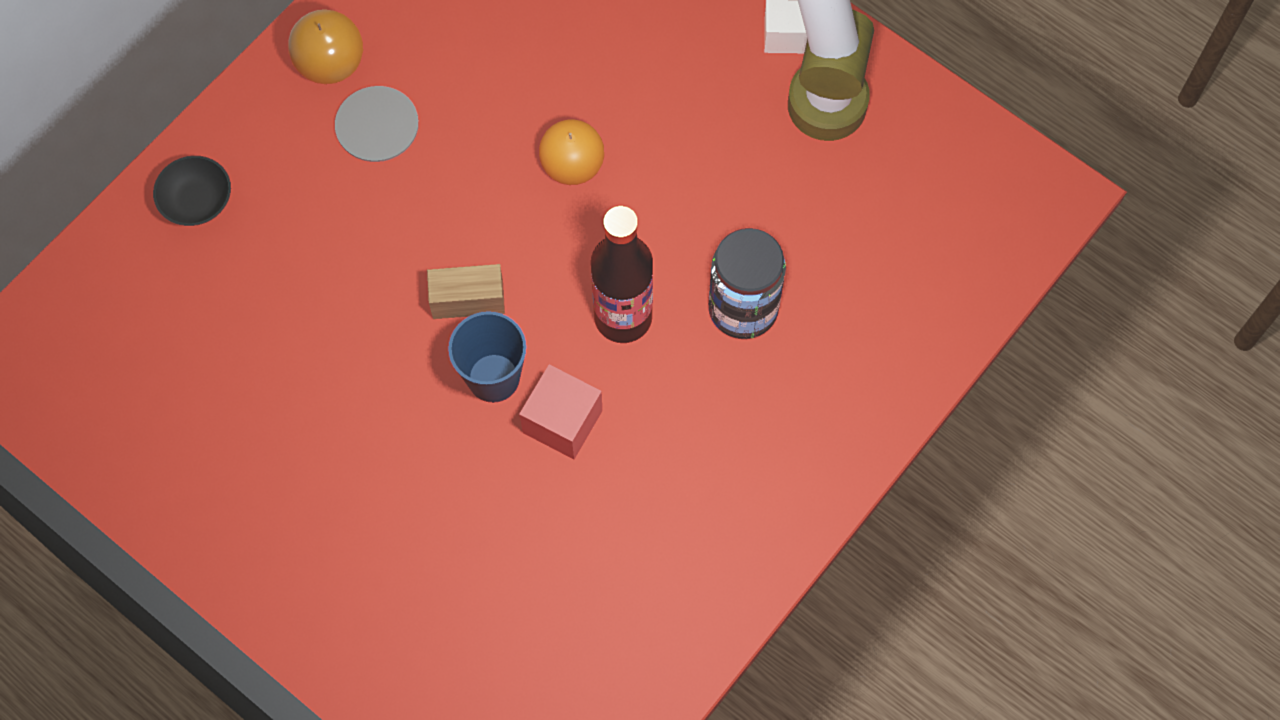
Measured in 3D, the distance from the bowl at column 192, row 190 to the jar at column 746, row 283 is 0.61 metres.
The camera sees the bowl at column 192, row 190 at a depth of 2.03 metres.
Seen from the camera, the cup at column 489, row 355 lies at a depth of 1.97 metres.
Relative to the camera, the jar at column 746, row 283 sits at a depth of 1.86 metres.
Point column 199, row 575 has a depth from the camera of 1.89 metres.
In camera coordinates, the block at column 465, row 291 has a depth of 1.95 metres.
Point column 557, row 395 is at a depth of 1.89 metres.
